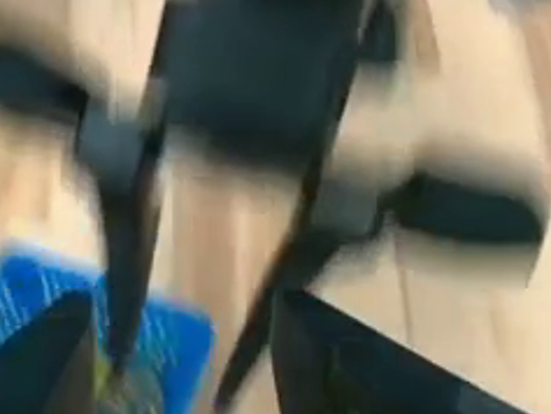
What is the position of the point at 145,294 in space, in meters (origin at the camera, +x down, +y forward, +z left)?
(0.030, 0.256, 0.045)

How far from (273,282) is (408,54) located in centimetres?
29.7

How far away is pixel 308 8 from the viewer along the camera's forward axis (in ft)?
0.662

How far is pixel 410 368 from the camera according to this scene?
83 mm

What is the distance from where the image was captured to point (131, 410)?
1.221ft

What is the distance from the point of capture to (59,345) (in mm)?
82

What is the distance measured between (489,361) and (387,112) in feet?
0.522

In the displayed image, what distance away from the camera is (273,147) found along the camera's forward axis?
239 mm

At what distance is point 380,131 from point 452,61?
0.072 m

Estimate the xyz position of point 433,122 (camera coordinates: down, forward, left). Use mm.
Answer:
(-52, 484, -92)

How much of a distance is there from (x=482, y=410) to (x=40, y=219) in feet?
1.288

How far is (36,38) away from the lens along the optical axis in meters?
0.498

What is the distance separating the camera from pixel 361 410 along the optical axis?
0.080 m

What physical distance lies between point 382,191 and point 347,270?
0.615 ft

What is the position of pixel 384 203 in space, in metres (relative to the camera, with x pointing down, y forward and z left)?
(-0.001, 0.247, -0.032)

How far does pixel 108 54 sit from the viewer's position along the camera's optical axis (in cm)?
49.5

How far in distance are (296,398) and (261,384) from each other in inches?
12.16

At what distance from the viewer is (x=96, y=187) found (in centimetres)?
23.4
